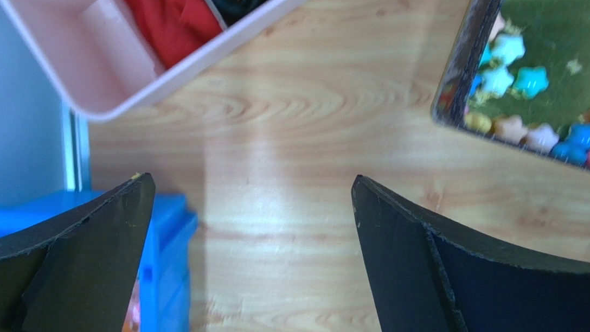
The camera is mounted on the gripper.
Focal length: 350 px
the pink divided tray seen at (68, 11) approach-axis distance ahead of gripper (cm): 20.8
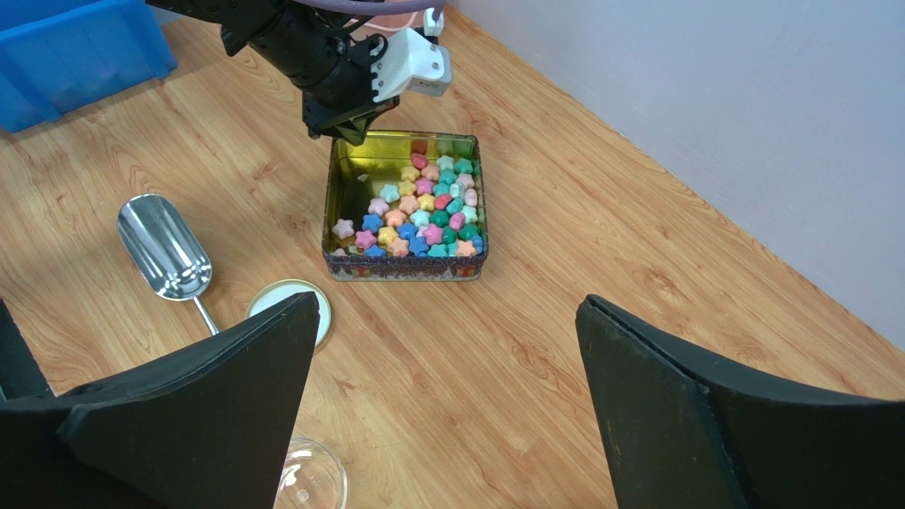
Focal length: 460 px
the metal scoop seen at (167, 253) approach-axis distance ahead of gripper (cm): 19.8
